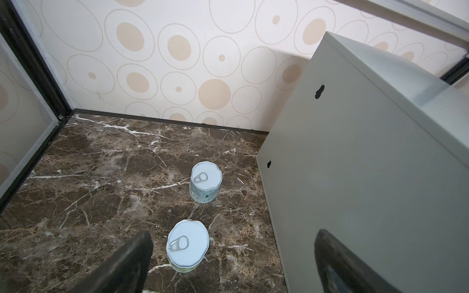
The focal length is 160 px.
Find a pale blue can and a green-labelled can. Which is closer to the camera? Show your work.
Pale blue can: pixel (205, 183), depth ~ 37.4 cm
Green-labelled can: pixel (187, 247), depth ~ 29.1 cm
Comparison: 29.1 < 37.4
Answer: green-labelled can
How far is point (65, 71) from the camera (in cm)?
43.0
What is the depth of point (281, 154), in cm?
39.5
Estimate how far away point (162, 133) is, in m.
0.506
